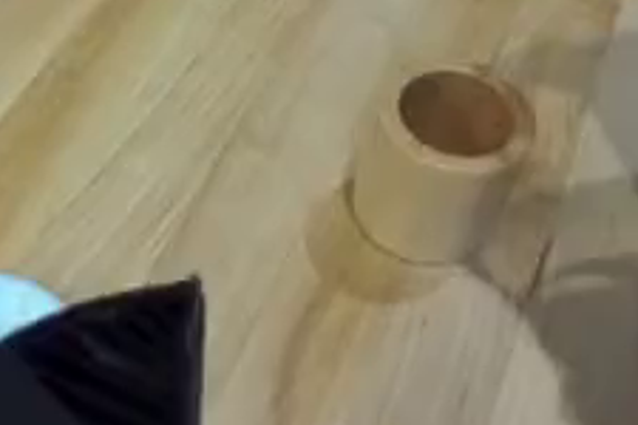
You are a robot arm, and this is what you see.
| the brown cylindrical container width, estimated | 5.5 cm |
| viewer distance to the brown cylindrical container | 37.1 cm |
